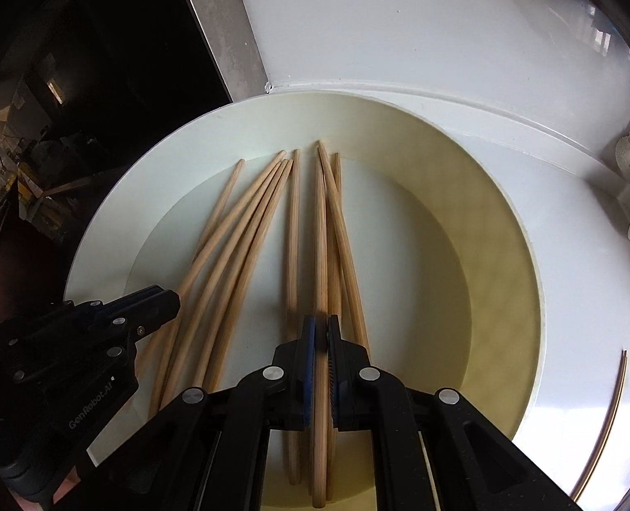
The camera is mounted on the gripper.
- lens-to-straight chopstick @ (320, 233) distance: 157 mm
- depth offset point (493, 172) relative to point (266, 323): 55 mm
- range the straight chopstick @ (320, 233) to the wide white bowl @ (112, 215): 168 mm
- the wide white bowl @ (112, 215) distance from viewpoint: 155 mm
